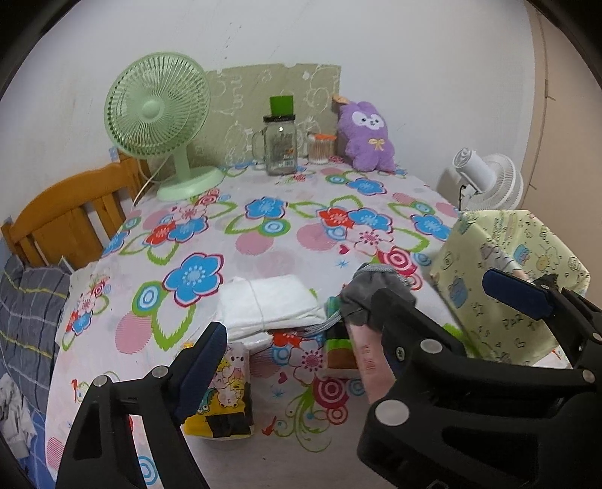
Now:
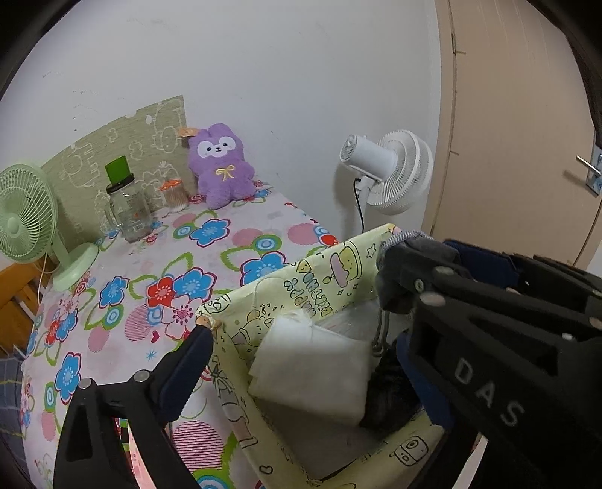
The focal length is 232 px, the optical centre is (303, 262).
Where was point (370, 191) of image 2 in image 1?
[470, 199]
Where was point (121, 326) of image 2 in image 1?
[291, 236]
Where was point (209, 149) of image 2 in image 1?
[364, 120]
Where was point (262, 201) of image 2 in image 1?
[403, 178]
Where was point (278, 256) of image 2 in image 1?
[436, 219]
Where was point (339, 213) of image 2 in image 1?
hidden
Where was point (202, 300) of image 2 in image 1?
[387, 231]
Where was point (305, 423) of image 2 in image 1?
hidden
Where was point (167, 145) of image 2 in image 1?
[318, 104]
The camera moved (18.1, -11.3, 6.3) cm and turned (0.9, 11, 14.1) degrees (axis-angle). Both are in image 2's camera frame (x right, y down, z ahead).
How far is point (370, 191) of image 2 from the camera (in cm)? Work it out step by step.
Same point in image 1: (470, 199)
Lens distortion: too large to triangulate
Depth ≈ 70.1 cm
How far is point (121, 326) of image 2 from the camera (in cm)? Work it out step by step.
Same point in image 1: (291, 236)
Lens distortion: too large to triangulate
Depth ≈ 25.4 cm
